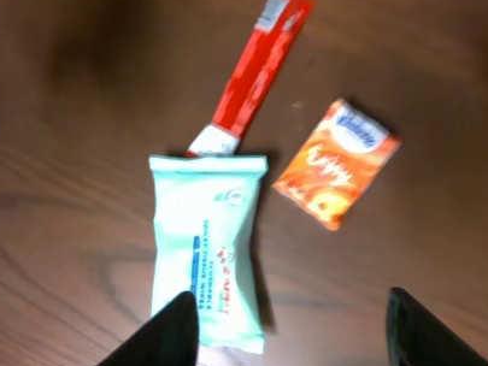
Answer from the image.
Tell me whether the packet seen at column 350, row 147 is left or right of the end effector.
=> Right.
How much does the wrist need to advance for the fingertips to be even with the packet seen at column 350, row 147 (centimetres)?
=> ~16.7 centimeters.
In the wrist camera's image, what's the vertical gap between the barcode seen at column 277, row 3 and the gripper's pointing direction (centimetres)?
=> Up: 7.2 centimeters.
